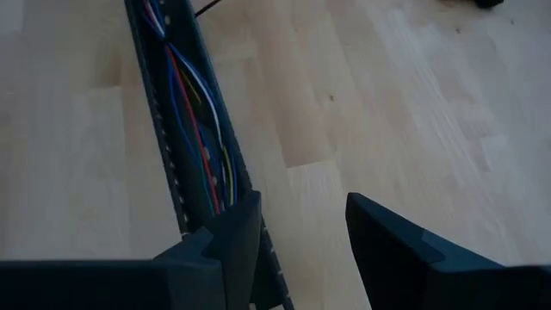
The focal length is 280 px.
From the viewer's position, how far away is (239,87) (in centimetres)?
26.8

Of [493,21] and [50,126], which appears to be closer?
[50,126]

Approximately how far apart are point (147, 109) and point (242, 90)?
0.290 ft

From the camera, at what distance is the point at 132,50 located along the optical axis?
0.898ft

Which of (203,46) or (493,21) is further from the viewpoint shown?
(493,21)

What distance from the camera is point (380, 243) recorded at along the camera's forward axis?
0.077 metres

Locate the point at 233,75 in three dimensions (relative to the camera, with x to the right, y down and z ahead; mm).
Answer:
(-42, -79, 272)

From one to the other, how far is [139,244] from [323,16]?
0.934ft

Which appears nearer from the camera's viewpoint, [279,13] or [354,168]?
[354,168]

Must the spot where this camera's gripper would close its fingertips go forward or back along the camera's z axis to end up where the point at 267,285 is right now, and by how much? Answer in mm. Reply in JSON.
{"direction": "forward", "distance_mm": 100}

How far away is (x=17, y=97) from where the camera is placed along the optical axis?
0.250m

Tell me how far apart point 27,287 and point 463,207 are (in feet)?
0.937

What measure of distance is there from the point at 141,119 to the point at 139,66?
57 millimetres

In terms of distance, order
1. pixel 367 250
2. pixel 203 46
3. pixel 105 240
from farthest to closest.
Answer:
pixel 203 46, pixel 105 240, pixel 367 250

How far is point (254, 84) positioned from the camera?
0.270m

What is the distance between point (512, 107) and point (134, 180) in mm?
367

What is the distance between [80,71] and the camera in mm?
263

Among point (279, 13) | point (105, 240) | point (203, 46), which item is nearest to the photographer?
point (105, 240)

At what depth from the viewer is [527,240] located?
0.774 feet

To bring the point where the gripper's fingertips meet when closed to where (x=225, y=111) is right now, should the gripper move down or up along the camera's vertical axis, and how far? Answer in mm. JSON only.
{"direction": "up", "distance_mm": 57}

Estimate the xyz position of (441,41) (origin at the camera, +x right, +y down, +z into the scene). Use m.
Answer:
(0.178, -0.125, 0.301)

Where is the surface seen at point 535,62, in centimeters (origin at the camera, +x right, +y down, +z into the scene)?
(27.9, -10.2, 29.9)

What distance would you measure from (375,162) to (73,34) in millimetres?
320

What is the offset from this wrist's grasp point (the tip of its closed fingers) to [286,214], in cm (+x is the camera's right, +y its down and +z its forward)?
(-0.3, 2.9, 12.2)

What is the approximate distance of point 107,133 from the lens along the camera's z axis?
0.802ft

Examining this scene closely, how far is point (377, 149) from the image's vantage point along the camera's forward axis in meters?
0.255

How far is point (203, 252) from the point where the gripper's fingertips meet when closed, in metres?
0.054
